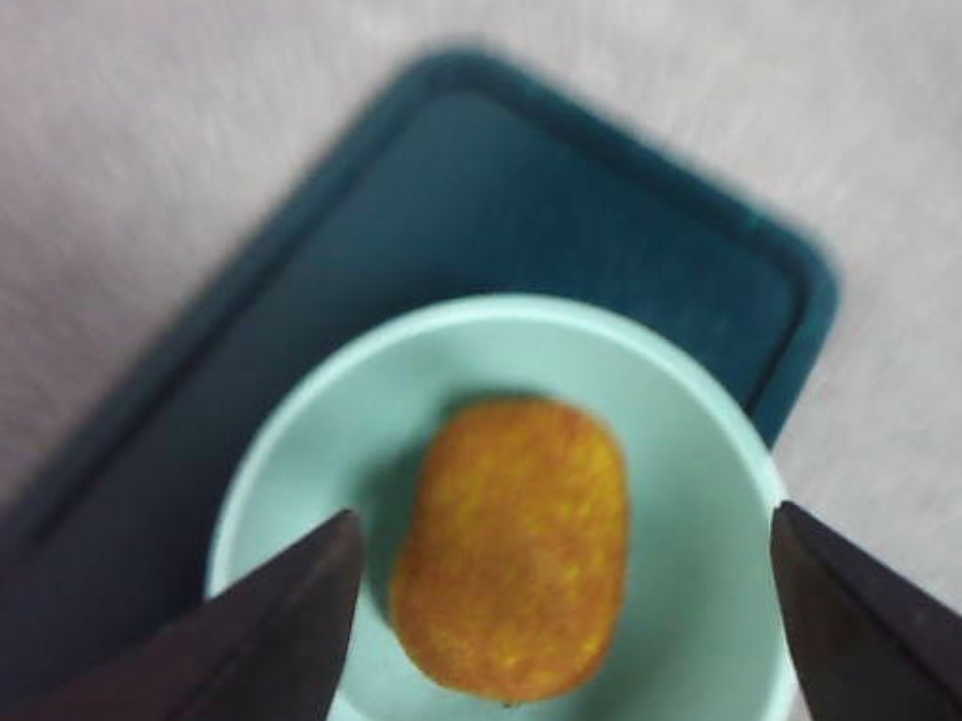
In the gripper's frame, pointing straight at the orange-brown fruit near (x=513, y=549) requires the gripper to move down.
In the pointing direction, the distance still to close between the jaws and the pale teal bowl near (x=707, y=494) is 78 mm.
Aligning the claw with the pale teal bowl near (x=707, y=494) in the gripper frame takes 33 mm to the right and 42 mm down.
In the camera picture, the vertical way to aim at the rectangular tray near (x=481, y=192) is up.
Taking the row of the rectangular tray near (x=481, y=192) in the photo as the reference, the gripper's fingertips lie below it.
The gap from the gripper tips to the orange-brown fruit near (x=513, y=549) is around 71 mm.
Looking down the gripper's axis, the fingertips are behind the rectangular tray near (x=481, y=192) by 172 mm.
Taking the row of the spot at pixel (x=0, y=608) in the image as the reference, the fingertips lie above it.
